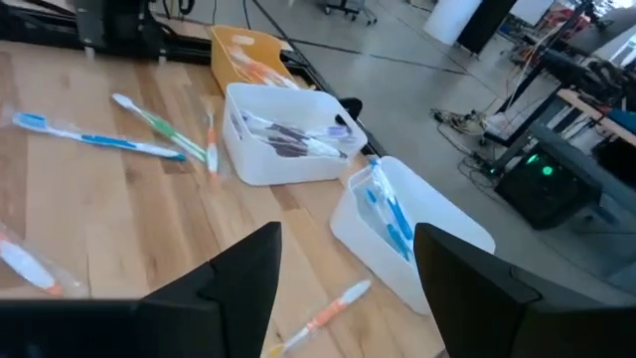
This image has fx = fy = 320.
1. Grasp planning: width of the white bin near 308,108? Round it.
Edge to edge, the white bin near 308,108 spans 0.21 m.
2. Checking: how far is the white bin near 308,108 from the blue toothbrush near 30,120? Round it.
The Euclidean distance from the white bin near 308,108 to the blue toothbrush near 30,120 measures 0.37 m.
3. Say the depth of the white bin near 308,108. Round it.
The white bin near 308,108 lies at roughly 0.55 m from the camera.
4. What distance is the blue toothbrush near 30,120 from the camera at? Round it.
Relative to the camera, the blue toothbrush near 30,120 sits at a depth of 0.37 m.
